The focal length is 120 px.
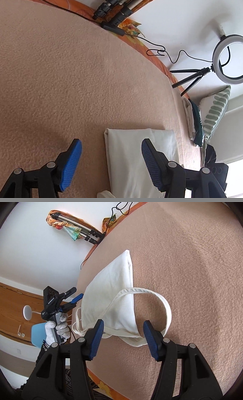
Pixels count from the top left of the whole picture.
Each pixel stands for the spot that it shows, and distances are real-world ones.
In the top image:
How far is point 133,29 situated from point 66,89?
30.3 cm

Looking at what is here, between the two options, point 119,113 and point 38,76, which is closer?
point 38,76

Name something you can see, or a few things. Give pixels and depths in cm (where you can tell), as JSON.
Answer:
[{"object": "black cable", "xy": [66, 10]}, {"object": "ring light", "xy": [234, 59]}, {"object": "beige blanket", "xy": [34, 76], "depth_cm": 11.1}]

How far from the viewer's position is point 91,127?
0.144m

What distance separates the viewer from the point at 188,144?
0.432 m

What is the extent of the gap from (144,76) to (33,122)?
0.267m

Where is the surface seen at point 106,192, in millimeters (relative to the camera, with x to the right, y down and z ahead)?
(-15, 104, 105)

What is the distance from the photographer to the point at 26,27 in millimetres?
116

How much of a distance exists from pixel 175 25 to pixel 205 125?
857 mm

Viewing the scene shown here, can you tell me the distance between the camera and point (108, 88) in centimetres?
19.1

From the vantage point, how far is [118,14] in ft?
0.837

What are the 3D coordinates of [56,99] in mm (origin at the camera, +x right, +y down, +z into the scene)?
(-73, -1, 123)

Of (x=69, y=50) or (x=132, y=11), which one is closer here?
(x=69, y=50)

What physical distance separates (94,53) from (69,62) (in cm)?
5.9

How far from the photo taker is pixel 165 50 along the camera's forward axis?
455 millimetres

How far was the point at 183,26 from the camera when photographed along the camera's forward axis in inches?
13.35

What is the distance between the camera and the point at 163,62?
525mm
